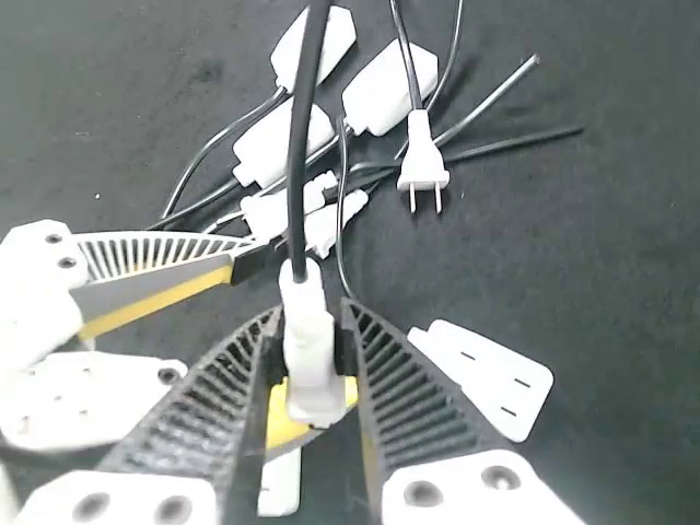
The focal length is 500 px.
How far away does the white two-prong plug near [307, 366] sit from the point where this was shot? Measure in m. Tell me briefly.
0.117 metres or so.
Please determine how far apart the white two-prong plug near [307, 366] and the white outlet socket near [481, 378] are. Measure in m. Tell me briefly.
0.098 metres or so.
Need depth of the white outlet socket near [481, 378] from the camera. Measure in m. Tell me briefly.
0.191 metres from the camera.
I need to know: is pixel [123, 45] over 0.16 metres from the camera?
Yes
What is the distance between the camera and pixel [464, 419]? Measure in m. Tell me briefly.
0.089 metres from the camera.
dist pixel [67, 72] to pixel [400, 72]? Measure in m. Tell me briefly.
Around 0.245 metres, point to point.
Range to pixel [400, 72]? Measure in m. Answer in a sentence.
The depth is 0.260 metres.
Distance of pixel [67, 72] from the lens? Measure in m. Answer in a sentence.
That's 0.352 metres.
